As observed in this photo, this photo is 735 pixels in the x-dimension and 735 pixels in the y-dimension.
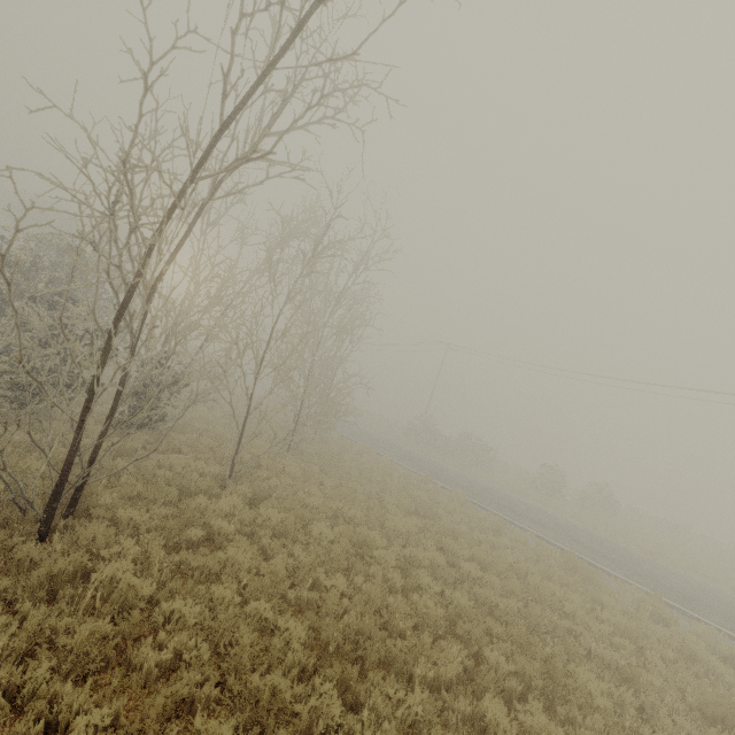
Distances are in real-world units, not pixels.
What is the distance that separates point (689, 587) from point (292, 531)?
17.0 metres

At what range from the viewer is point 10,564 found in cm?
549

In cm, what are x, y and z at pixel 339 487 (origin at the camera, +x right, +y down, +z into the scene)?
(-108, 463, 1416)

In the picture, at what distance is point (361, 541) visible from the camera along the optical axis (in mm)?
9320

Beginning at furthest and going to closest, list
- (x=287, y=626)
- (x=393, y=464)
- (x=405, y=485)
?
(x=393, y=464), (x=405, y=485), (x=287, y=626)

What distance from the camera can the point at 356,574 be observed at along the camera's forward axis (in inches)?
322

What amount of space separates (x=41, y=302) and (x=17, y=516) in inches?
403

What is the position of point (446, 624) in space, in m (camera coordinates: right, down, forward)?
(1.57, 5.13, 7.34)

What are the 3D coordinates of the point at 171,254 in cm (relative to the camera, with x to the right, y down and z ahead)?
(-380, -219, 713)

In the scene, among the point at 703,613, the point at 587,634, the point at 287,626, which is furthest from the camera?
the point at 703,613

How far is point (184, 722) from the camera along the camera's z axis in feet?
13.0

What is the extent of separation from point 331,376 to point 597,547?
16.0 m

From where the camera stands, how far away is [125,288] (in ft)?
21.5

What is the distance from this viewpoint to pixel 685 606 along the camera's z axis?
499 inches

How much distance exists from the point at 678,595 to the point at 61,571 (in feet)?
61.5

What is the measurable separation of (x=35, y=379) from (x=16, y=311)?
990mm

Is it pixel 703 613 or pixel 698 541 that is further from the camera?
pixel 698 541

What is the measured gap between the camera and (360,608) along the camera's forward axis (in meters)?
6.72

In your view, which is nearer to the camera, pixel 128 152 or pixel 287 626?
pixel 128 152

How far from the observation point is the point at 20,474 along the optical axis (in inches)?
289

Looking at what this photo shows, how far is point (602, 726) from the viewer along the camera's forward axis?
220 inches

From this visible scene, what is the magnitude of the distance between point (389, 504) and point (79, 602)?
32.8 feet

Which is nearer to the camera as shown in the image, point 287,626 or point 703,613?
point 287,626
